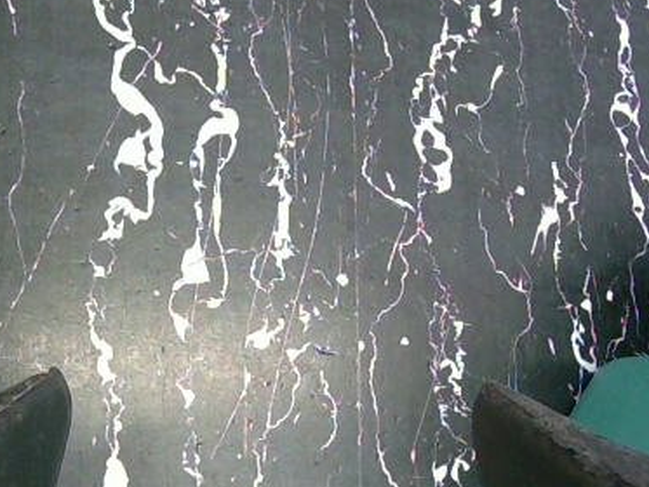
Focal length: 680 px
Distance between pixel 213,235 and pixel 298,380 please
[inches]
3.3

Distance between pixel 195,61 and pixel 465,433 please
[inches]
9.6

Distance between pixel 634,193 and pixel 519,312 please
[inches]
5.1

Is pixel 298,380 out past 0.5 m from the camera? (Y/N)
N

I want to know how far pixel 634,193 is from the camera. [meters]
0.467

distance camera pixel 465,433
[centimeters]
37.5

